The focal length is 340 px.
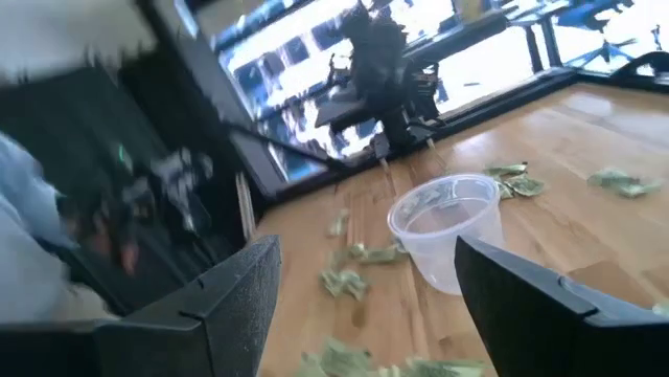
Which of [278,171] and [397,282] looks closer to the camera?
[397,282]

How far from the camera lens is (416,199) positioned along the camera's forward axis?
362 millimetres

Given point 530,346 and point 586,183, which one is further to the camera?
point 586,183

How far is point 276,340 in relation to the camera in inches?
14.91

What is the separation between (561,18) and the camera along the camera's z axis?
7.799 ft

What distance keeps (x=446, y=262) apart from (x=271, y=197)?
0.551 meters

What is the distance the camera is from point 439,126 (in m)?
0.718

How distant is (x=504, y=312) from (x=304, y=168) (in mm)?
737

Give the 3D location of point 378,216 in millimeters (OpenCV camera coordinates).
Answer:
(61, 42, 536)

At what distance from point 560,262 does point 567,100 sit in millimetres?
436

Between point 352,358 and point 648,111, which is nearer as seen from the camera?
point 352,358

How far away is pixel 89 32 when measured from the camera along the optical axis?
103.4cm

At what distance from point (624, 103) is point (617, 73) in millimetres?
101

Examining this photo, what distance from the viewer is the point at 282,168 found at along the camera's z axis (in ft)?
2.643

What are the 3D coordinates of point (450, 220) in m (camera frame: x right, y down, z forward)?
(0.117, 0.032, 0.361)

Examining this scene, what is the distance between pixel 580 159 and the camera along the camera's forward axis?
1.424 ft

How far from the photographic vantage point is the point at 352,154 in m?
0.780

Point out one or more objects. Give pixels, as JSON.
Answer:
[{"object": "cup", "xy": [444, 226]}]
